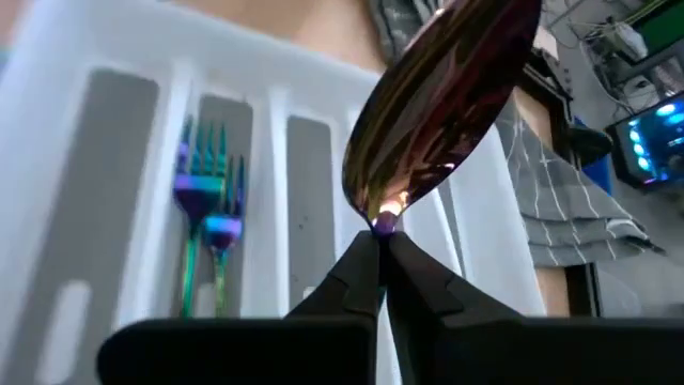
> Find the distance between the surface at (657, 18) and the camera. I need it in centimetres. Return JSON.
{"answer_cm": 273}
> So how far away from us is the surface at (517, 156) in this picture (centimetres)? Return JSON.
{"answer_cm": 34}
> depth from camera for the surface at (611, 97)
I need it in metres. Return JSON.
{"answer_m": 2.55}
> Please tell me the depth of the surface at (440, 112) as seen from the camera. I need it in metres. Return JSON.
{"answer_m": 0.09}
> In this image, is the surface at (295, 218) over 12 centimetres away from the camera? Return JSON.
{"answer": true}
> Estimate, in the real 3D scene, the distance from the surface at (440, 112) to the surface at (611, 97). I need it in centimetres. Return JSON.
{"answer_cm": 324}
